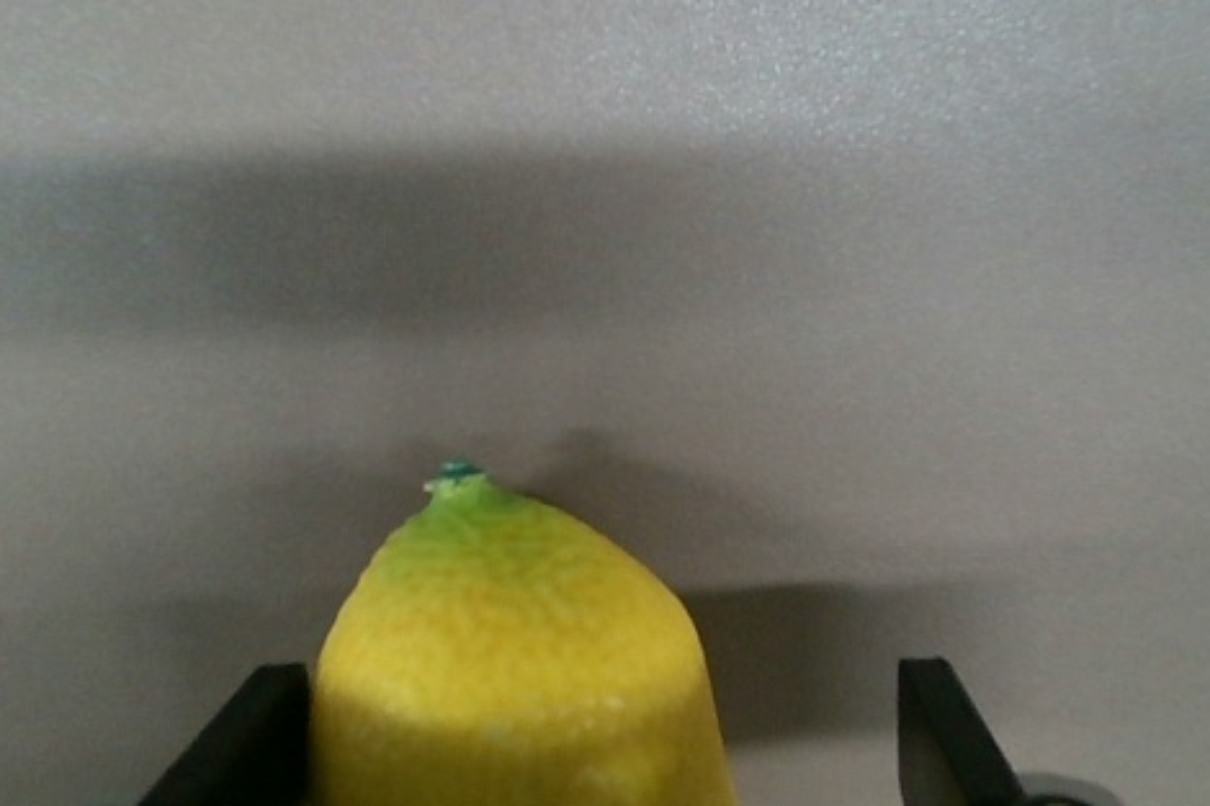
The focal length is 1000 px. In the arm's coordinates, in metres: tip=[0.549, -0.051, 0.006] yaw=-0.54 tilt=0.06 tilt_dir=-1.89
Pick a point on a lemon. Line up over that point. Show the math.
Lemon: at (526, 724)
Where the gripper would land: (607, 675)
Offset right in the image ≈ -0.008 m
Offset up in the image ≈ 0.016 m, ignoring height (the point only appears below the landing spot because of the viewpoint)
Image right, in the arm's axes = (cos(yaw), sin(yaw)) = (cos(-0.54), sin(-0.54)) = (0.858, -0.514)
Image up, in the arm's axes = (-sin(yaw), cos(yaw)) = (0.514, 0.858)
Move = offset right · image right + offset up · image up = -0.008 · (0.858, -0.514) + 0.016 · (0.514, 0.858) = (0.001, 0.018) m
Goal = tip + move = (0.549, -0.051) + (0.001, 0.018) = (0.550, -0.033) m
Length of the move = √(0.001² + 0.018²) = 0.018 m
Lined up before moving (within 0.02 m)? 0.018 < 0.02, so yes
